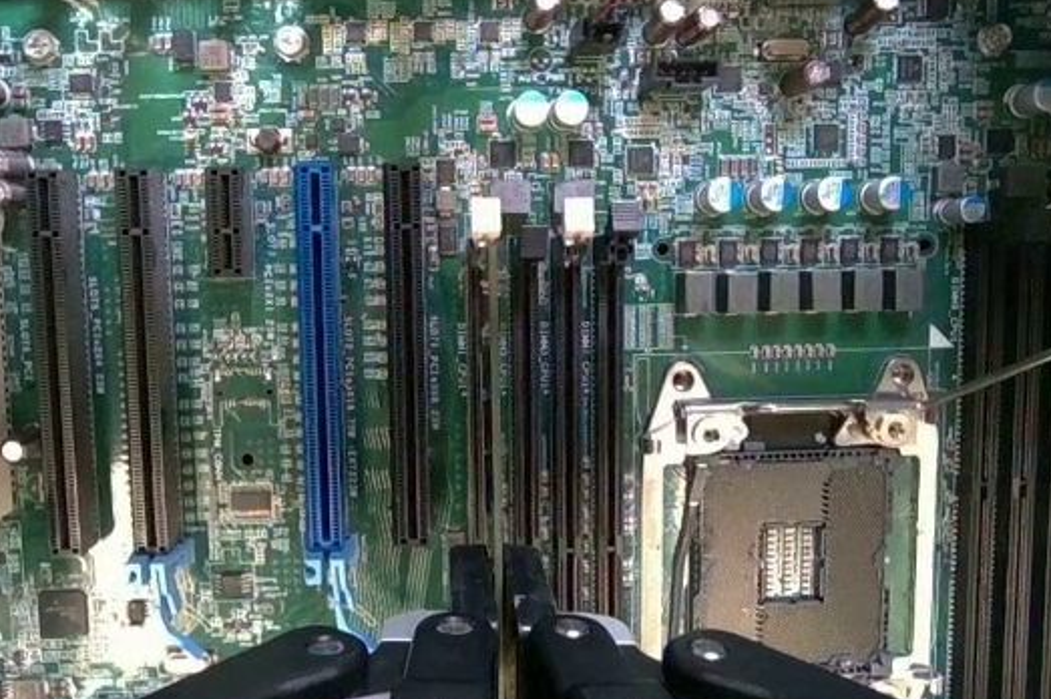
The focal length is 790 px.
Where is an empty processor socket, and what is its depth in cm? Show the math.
Location: (790, 533)
Edges: (697, 551), (885, 558)
Size in the image = √((885 - 697)² + (558 - 551)²) = 188 px
Actual size ≈ 5.0 cm
Distance from the camera = focal length × actual size / size in the image = 790 × 5.0 / 188 = 21.0 cm
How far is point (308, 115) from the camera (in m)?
0.19
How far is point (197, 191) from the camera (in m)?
0.19
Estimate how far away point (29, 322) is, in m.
0.19
